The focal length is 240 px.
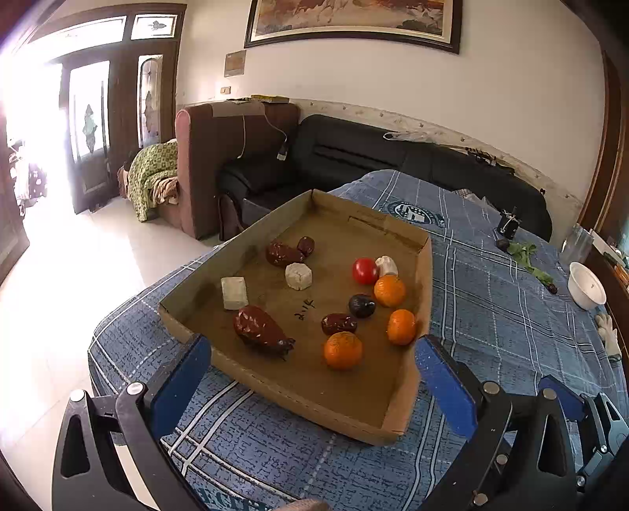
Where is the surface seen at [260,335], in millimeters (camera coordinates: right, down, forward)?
(-41, 54, 176)

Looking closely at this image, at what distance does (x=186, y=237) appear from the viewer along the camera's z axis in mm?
1587

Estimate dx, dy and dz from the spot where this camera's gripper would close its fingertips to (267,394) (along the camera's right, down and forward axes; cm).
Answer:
(-3.0, 5.1, 1.2)

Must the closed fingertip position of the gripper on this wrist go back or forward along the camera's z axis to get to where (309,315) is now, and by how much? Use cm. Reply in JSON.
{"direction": "forward", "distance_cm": 9.6}

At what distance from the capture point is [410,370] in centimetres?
17.1

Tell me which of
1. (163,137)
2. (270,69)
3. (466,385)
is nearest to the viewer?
(466,385)

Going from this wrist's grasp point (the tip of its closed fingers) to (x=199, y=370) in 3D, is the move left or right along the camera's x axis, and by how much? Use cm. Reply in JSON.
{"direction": "left", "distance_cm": 4.9}

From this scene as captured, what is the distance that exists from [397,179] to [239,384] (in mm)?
669

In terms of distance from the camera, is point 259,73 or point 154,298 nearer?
point 154,298

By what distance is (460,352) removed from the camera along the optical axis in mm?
213

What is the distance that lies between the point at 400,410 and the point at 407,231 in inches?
10.50

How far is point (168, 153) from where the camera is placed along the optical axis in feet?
5.015

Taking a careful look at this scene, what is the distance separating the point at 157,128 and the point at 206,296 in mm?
3373

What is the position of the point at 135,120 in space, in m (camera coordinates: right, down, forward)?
(-2.155, -1.741, 1.921)

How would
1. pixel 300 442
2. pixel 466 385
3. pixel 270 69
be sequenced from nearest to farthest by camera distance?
pixel 466 385
pixel 300 442
pixel 270 69

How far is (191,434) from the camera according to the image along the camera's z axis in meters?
0.115

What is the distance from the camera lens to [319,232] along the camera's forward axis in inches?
13.60

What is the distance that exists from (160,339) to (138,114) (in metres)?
3.282

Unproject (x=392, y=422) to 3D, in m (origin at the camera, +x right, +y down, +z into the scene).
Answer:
(0.057, 0.113, 0.139)

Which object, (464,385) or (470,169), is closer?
(464,385)

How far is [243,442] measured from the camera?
0.386 feet

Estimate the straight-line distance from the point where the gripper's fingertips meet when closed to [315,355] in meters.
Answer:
0.076

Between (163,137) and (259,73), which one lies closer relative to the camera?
(259,73)

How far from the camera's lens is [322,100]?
5.178 ft

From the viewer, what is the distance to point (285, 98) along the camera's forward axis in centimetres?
152.2

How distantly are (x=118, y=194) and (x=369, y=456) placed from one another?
10.732 ft

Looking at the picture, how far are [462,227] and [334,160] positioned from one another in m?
1.191
